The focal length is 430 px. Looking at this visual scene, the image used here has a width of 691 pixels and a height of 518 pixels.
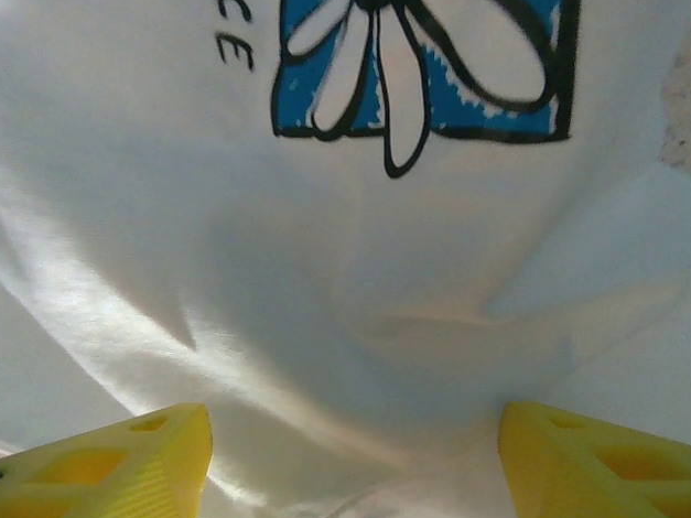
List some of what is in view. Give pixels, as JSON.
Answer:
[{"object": "logo", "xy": [424, 74]}]

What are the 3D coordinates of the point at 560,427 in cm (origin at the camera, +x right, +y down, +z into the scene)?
(3.9, 3.1, 7.8)

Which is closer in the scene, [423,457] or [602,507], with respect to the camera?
[602,507]

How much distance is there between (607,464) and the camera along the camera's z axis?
6.9cm

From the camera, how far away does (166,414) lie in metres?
0.083

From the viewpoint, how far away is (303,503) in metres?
0.106

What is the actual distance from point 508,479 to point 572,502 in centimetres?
2.6

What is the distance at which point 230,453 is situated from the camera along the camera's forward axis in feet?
0.343

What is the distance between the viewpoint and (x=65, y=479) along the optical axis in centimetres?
6.9

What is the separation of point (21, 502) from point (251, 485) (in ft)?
0.187

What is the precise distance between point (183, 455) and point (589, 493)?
0.224 ft

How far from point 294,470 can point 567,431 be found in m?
0.064

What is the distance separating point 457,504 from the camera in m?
0.098

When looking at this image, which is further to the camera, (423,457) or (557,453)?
(423,457)

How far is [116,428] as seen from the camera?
77 mm

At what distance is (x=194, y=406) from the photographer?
0.285 ft

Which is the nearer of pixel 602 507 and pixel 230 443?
pixel 602 507

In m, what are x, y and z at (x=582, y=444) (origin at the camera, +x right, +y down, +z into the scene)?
(0.039, 0.030, 0.069)
